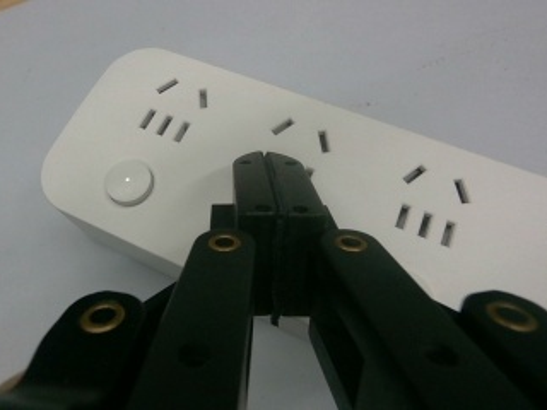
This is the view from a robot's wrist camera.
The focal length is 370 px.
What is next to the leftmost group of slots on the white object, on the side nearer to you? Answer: A round white button
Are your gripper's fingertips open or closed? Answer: Closed together
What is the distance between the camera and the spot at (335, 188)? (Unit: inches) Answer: 4.6
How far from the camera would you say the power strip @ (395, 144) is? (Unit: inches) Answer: 4.9
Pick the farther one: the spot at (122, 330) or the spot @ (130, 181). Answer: spot @ (130, 181)
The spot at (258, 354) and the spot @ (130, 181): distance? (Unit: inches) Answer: 2.8
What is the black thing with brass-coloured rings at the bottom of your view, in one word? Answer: Gripper
